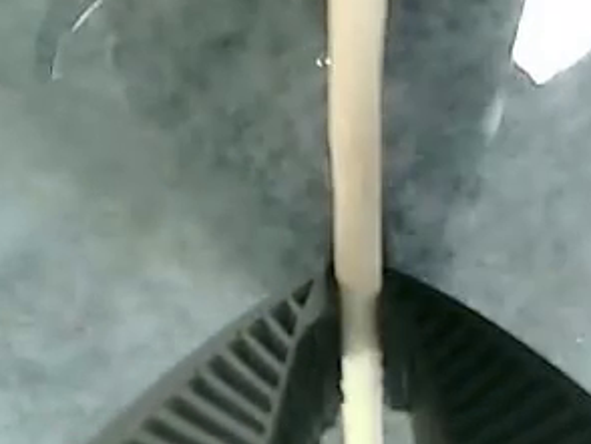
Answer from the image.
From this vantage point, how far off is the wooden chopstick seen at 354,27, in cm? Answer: The wooden chopstick seen at 354,27 sits about 9.3cm away.
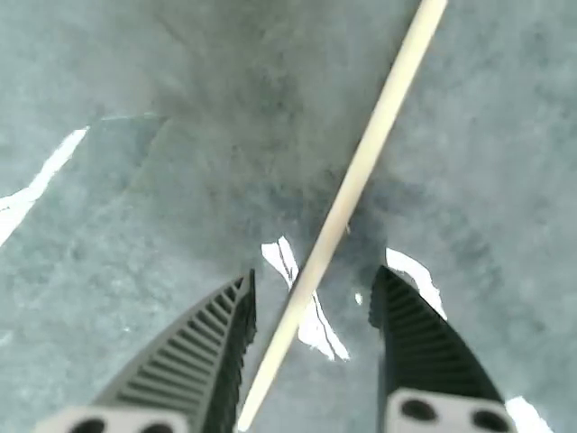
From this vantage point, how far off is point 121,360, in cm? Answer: Point 121,360 sits about 13.9cm away.
